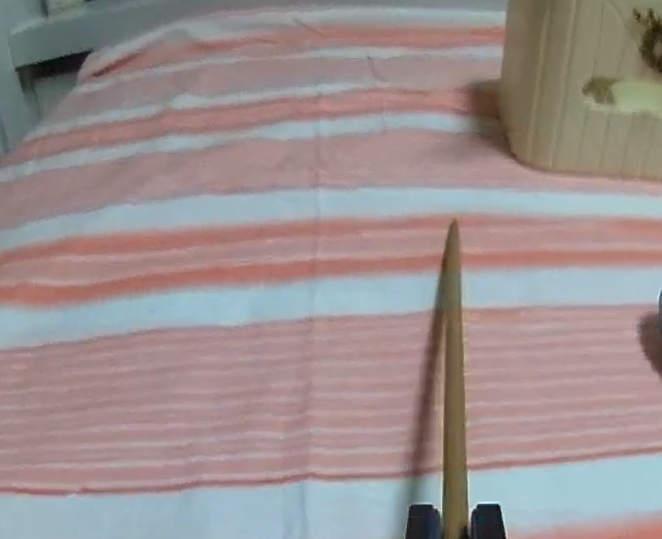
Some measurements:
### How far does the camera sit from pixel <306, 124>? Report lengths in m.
0.423

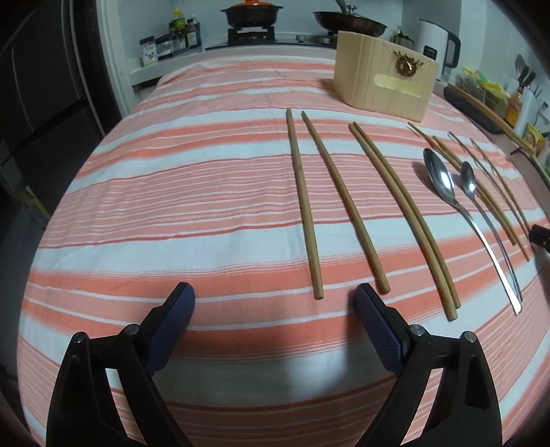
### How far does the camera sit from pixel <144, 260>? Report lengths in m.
0.123

